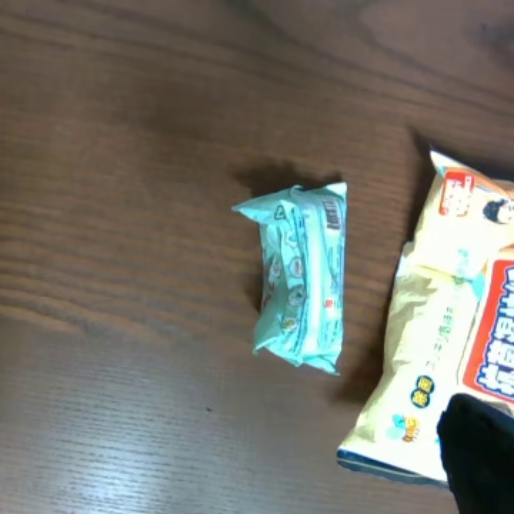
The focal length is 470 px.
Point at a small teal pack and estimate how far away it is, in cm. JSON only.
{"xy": [299, 214], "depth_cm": 28.1}
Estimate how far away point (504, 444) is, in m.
0.072
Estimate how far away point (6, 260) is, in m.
0.311
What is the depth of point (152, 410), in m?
0.311
